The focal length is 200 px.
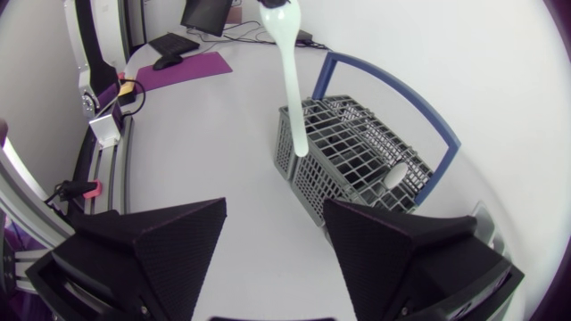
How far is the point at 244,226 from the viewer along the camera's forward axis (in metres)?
0.281

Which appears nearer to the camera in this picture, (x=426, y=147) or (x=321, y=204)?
(x=321, y=204)

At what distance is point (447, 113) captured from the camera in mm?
512

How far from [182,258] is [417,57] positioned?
82.7 centimetres

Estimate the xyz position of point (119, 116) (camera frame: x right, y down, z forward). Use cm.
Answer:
(-33.5, -7.2, 33.0)

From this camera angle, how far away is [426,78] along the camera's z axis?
0.553 meters

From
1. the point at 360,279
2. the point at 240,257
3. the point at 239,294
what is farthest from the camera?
the point at 240,257

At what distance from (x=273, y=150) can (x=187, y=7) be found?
1245mm

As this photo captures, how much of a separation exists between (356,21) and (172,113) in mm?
845

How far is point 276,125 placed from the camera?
1.495 feet

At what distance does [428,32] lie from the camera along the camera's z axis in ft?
1.535

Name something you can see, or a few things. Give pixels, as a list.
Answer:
- utensil (292, 85)

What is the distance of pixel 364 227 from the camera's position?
0.066m

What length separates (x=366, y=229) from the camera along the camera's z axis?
65 mm

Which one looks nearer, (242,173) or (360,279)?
(360,279)

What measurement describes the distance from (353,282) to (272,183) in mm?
278

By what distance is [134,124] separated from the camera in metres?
0.407

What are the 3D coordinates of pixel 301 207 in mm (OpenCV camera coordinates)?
(38, 91, 314)
